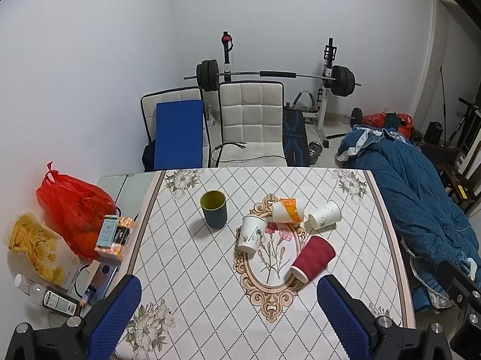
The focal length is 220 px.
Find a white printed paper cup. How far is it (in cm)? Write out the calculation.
Pixel: (254, 225)
Edge pixels: (244, 252), (256, 216)
Span in pixels = √((256 − 244)² + (252 − 216)²) = 38 px
Actual span ≈ 10.2 cm
Distance = focal length × actual span / span in pixels = 220 × 10.2 / 38 = 59.1 cm
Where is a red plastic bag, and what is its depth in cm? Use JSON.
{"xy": [77, 206], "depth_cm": 54.4}
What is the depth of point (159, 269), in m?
0.572
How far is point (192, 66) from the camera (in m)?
1.803
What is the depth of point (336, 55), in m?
1.554
